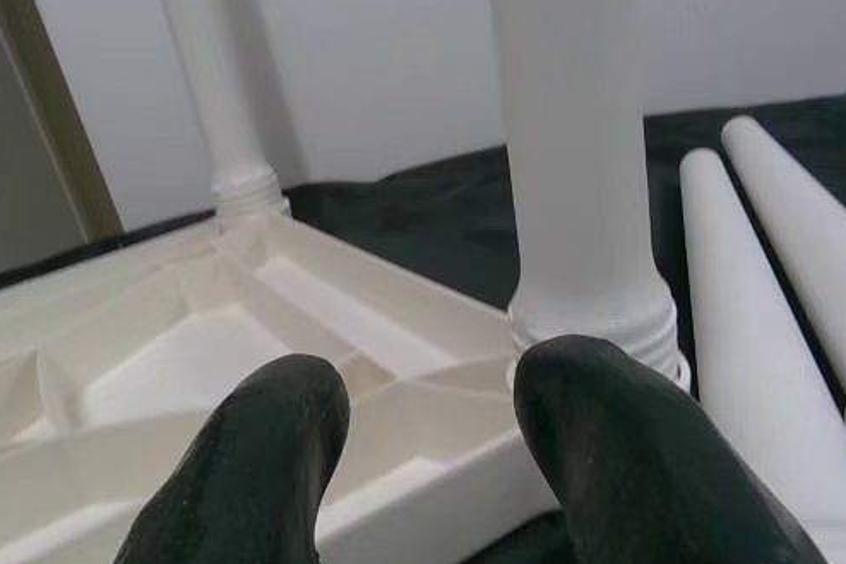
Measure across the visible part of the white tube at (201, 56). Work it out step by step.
Real size ≈ 4.1 cm
Endpoints: (181, 62), (234, 48)
Apparent size = √((234 - 181)² + (62 - 48)²) = 55 px
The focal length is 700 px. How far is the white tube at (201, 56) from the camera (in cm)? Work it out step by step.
Depth = focal length · real size / apparent size = 700 · 4.1 / 55 = 52.2 cm
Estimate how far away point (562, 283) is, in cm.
20.6
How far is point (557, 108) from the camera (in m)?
0.189
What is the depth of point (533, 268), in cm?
20.9
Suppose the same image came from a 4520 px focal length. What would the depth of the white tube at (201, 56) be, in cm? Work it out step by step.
Depth = focal length · real size / apparent size = 4520 · 4.1 / 55 = 336.9 cm
